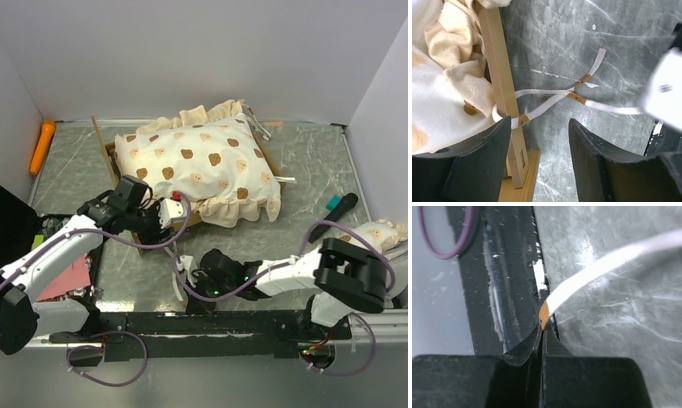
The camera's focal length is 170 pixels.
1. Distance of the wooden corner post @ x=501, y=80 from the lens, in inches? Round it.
7
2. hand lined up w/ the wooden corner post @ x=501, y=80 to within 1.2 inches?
nope
